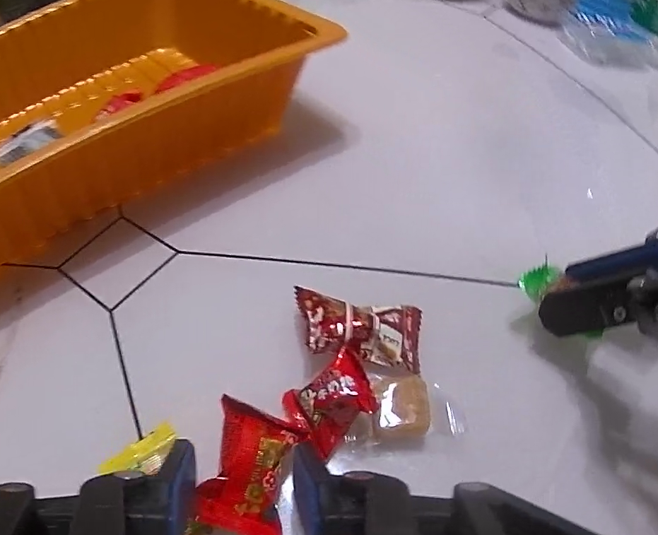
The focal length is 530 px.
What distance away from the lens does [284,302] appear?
23.3 cm

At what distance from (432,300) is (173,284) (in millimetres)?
119

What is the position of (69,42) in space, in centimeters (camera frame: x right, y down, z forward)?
(-18.9, -17.8, 34.0)

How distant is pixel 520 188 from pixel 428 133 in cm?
6.8

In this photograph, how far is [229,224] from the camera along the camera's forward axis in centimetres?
26.3

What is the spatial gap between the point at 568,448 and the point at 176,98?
225mm

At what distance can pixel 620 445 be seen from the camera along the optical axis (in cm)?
19.2

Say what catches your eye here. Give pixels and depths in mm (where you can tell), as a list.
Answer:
- clear-wrapped brown candy (405, 417)
- orange tray (133, 186): 265 mm
- small red candy (331, 400): 175 mm
- dark red candy (355, 323): 203 mm
- yellow candy (140, 456): 173 mm
- bright red candy (249, 474): 160 mm

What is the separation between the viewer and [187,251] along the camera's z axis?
251 millimetres

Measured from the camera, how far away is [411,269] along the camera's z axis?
0.813 ft

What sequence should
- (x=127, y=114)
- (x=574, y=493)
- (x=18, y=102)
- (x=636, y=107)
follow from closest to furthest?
(x=574, y=493)
(x=127, y=114)
(x=18, y=102)
(x=636, y=107)

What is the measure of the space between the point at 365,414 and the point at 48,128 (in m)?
0.248

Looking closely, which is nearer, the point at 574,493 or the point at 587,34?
the point at 574,493

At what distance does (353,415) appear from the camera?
0.179 metres

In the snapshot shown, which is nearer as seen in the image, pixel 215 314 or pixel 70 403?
pixel 70 403

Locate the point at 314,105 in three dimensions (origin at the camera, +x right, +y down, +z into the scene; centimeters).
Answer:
(-0.8, -10.7, 33.8)

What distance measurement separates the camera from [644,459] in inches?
7.38

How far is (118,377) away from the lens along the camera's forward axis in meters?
0.203
